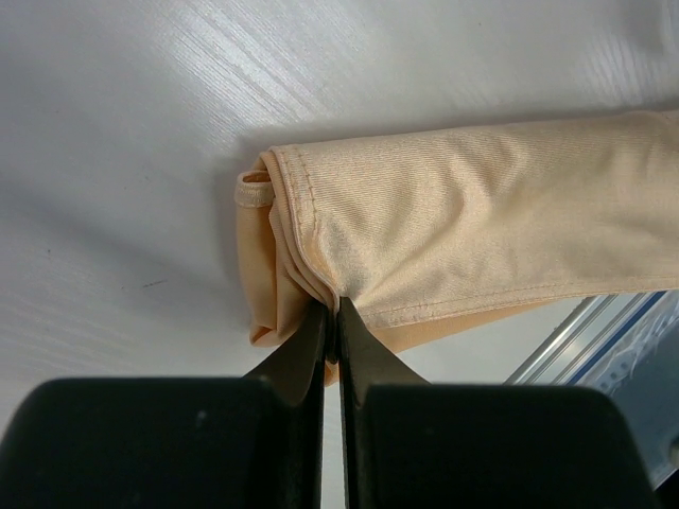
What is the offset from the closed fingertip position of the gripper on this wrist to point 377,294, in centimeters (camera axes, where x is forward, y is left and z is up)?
(1.4, -1.8, 0.4)

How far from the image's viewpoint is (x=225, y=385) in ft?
0.112

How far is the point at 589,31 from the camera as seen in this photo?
155mm

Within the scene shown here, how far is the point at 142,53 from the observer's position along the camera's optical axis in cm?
10.1

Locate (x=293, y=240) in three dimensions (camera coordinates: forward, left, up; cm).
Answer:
(13.0, 1.5, 0.5)

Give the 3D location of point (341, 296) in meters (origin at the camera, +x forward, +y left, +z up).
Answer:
(0.149, 0.000, -0.014)

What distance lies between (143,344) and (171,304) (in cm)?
1.8

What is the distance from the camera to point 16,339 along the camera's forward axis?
12.3 centimetres

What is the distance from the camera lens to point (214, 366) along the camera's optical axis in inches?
6.24

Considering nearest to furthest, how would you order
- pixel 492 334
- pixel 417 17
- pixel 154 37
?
1. pixel 154 37
2. pixel 417 17
3. pixel 492 334

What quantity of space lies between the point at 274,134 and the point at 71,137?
0.173 ft

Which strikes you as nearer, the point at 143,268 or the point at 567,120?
the point at 143,268

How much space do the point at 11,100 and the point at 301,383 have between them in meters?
0.093

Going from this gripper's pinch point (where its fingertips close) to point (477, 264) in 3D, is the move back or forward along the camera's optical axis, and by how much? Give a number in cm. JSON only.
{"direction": "forward", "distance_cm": 2.8}

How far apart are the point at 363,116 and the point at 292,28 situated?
0.112 feet

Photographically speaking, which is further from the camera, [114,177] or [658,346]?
[658,346]

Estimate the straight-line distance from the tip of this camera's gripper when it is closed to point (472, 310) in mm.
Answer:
73

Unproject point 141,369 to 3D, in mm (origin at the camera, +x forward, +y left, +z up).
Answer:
(146, 70, -40)

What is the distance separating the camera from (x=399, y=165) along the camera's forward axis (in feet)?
0.460

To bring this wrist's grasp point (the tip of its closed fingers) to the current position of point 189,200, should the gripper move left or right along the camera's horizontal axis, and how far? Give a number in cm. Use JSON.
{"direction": "left", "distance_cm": 4.2}

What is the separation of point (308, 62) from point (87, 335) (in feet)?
0.356

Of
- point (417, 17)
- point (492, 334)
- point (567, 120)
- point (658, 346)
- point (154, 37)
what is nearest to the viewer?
point (154, 37)

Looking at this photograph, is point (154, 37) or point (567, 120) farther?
point (567, 120)

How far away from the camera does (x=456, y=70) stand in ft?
0.459

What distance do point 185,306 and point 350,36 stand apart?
10.0cm

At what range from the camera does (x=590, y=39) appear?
157mm

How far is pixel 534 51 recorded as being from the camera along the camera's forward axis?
5.86 inches
